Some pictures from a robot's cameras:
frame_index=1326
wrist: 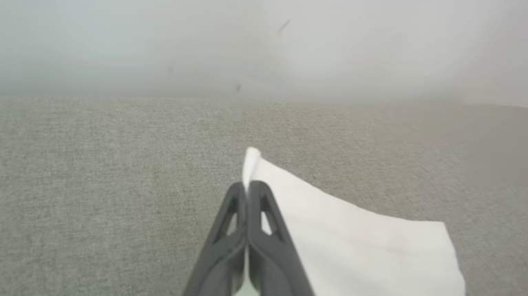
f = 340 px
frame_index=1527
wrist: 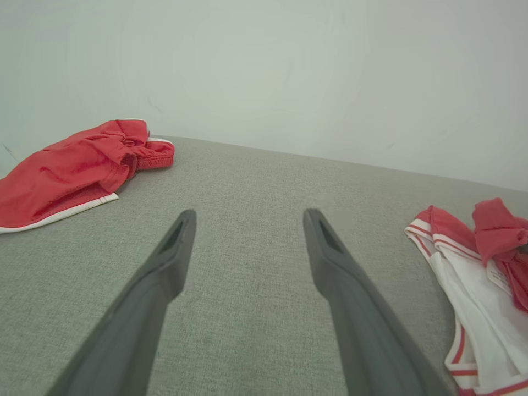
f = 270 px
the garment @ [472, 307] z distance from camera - 8.9 in.
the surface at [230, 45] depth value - 22.6 in.
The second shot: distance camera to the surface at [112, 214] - 11.0 in.
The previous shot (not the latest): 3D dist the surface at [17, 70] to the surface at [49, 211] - 8.9 in.
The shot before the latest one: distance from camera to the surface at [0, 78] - 11.9 in.
